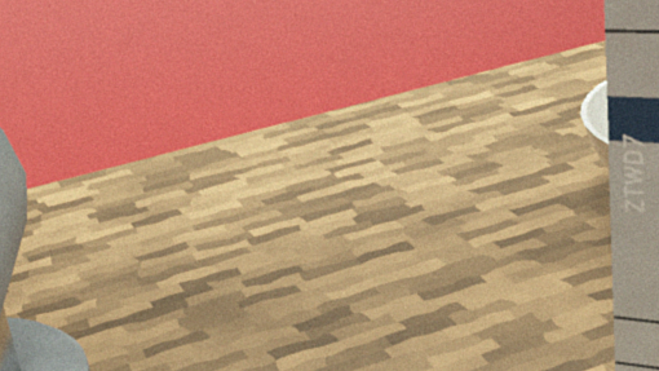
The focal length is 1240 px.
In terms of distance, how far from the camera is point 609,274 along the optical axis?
0.658 meters

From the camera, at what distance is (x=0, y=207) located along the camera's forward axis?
53.4cm

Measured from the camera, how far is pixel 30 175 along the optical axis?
105.19 inches

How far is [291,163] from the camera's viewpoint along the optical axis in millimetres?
863

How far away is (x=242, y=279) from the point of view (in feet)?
2.321

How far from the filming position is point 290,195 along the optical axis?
0.811 meters

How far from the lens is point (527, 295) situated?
649 mm

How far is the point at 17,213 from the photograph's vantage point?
22.11 inches
